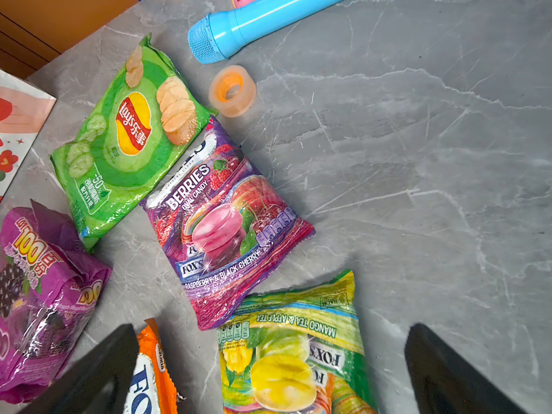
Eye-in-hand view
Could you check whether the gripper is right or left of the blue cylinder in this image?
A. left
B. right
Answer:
B
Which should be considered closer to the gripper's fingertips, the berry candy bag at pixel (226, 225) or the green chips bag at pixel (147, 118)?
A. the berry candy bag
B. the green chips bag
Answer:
A
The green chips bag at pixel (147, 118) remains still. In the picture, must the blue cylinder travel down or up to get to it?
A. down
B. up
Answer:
A
